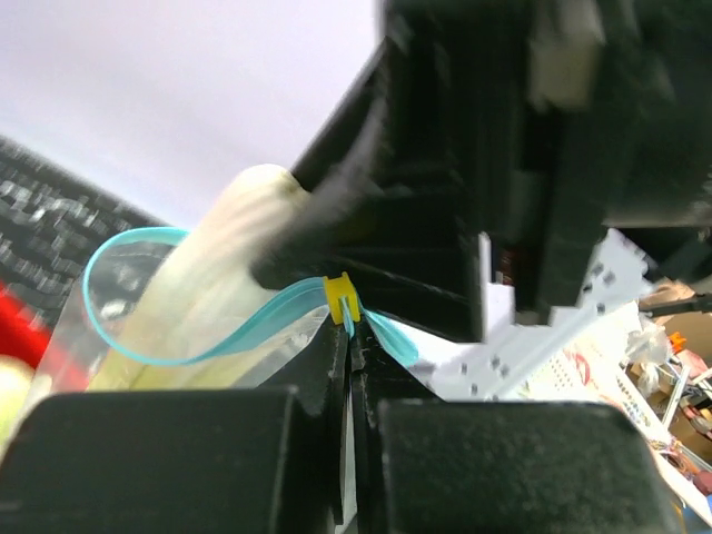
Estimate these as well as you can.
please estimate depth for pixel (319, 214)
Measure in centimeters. 11.9cm
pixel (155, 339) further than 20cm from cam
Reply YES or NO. NO
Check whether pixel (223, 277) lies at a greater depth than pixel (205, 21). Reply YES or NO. NO
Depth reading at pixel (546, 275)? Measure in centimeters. 9.8cm
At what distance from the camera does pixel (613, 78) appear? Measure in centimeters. 6.1cm
